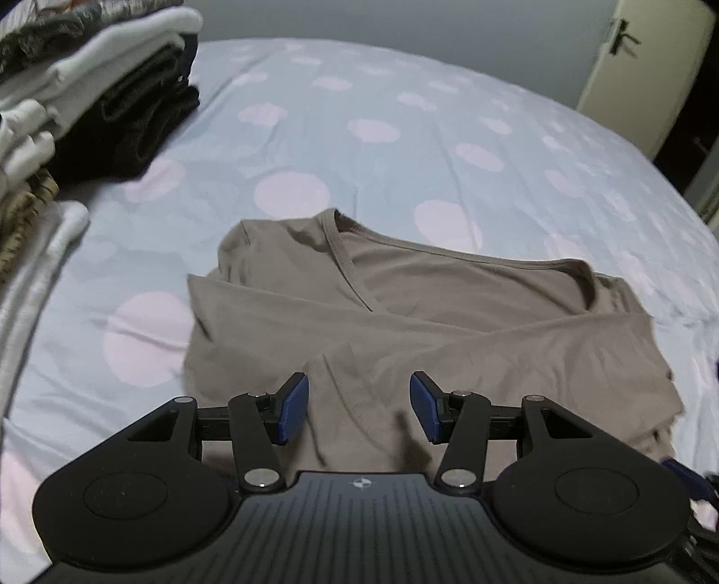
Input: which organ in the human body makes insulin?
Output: The pancreas
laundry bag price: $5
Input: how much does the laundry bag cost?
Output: The laundry bag costs $5.
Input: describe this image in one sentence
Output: A black gripper with blue finger pads is open in front of a partly folded taupe garment on a pale blue sheet with pink dots, with a stack of folded clothes on the left and a door in the background.
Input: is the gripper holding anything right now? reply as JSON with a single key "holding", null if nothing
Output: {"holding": null}
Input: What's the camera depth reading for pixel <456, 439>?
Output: It's roughly 77 mm from the lens.
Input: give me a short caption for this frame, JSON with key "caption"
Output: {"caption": "Open gripper facing a taupe garment on a polka-dot bedsheet"}
